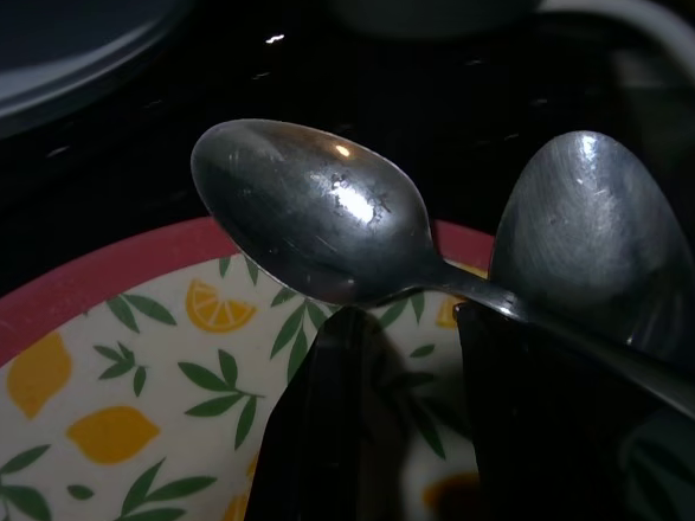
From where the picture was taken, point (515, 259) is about 115 millimeters away.
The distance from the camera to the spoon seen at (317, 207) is 118 millimeters.
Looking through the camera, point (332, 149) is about 122 millimeters away.
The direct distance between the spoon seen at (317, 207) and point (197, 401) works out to 54 millimeters.
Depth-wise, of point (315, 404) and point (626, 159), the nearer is point (315, 404).
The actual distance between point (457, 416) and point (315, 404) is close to 42 millimeters.
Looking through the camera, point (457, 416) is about 106 millimeters away.
